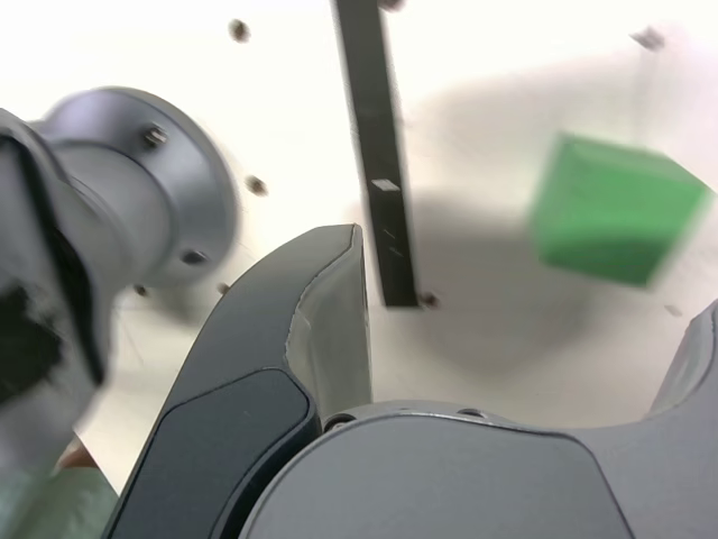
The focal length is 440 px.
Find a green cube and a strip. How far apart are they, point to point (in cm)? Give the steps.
Green cube: at (610, 209), depth ~ 14.5 cm
Strip: at (376, 146), depth ~ 19.1 cm
Gap in the image plane ~ 8.3 cm
Depth gap = 19.1 - 14.5 = 4.6 cm
Total distance = sqrt(gap in the image plane**2 + depth gap**2) = sqrt(8.3**2 + 4.6**2) = 9.5 cm
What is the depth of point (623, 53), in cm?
15.5
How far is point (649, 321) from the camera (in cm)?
20.6
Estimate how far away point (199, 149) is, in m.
0.20
